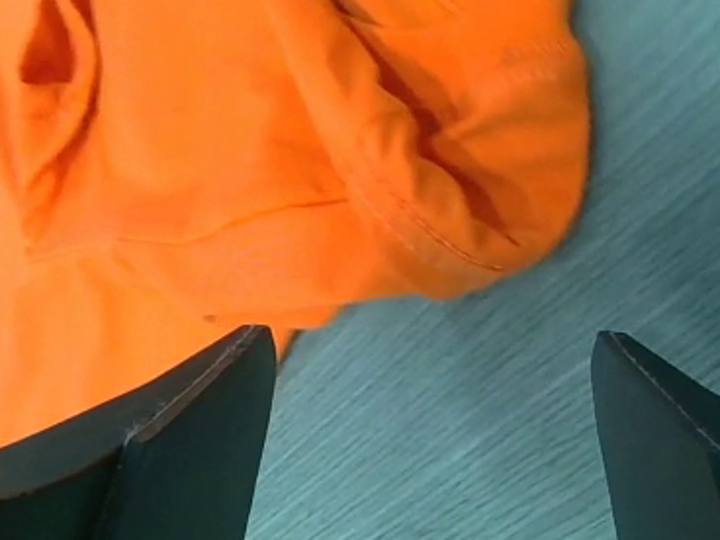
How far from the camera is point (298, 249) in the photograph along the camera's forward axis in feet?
0.628

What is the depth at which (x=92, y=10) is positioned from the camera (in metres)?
0.285

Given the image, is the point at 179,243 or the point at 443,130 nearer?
the point at 443,130

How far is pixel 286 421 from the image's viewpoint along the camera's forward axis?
24.3 cm

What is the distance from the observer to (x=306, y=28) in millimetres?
191

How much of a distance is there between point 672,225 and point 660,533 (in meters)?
0.075

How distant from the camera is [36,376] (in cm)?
33.4

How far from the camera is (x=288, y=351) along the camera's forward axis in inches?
9.40

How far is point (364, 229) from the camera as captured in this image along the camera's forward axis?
181 millimetres

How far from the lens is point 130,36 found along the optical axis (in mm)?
270

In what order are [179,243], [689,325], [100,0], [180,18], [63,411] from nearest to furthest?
[689,325], [179,243], [180,18], [100,0], [63,411]

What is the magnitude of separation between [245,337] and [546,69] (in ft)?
0.275

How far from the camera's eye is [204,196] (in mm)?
231

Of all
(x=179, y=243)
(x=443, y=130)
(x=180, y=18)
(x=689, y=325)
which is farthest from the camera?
(x=180, y=18)

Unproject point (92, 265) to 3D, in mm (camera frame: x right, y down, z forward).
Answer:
(-94, -2, 283)

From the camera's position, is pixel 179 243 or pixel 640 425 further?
pixel 179 243

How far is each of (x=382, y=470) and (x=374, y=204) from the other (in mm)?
85

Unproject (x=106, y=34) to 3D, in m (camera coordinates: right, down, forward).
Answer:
(-0.089, -0.083, 0.279)

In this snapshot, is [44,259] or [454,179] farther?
[44,259]

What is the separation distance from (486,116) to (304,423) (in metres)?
0.116

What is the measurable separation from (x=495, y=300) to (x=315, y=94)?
0.066 m

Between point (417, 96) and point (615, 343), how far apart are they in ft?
0.269

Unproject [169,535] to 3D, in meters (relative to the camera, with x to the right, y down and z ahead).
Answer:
(-0.023, 0.033, 0.098)
